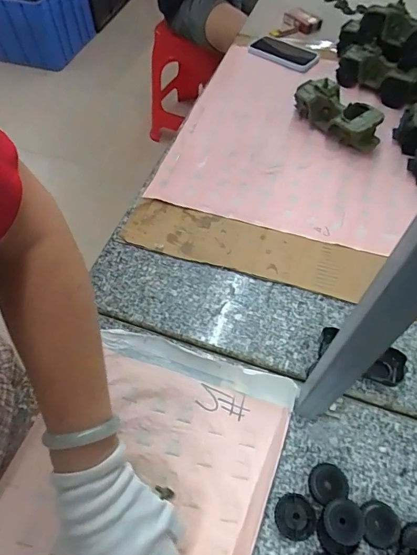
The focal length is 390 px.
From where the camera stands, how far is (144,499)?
0.359 meters

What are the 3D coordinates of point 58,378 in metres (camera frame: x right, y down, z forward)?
(-0.125, 0.084, 0.322)

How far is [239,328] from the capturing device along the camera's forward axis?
1.835 feet

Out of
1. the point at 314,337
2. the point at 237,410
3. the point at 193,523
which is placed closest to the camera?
the point at 193,523

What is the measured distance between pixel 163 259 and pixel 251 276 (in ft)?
0.471

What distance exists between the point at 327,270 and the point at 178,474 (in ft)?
1.195

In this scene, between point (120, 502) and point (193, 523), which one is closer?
point (120, 502)

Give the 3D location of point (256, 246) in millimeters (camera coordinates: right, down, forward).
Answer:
(78, -50, 633)

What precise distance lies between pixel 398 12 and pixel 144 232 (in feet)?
2.584

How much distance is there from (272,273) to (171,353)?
20.3 centimetres

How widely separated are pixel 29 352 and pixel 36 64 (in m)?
2.693

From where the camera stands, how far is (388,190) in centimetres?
70.3

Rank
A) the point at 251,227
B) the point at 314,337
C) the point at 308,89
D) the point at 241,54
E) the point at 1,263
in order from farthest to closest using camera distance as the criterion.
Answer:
the point at 241,54
the point at 308,89
the point at 251,227
the point at 314,337
the point at 1,263

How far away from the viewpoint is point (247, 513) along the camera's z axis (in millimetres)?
435

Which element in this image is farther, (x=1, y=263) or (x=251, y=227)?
(x=251, y=227)

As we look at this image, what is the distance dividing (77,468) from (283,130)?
2.375 ft

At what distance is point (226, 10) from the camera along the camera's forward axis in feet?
4.163

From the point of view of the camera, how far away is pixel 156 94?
188.3cm

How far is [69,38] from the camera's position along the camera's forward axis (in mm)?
2391

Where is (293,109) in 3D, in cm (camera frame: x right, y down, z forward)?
(17.9, -35.4, 81.6)

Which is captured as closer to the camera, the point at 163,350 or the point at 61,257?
the point at 61,257

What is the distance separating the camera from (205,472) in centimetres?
45.9

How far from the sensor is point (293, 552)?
0.419 m
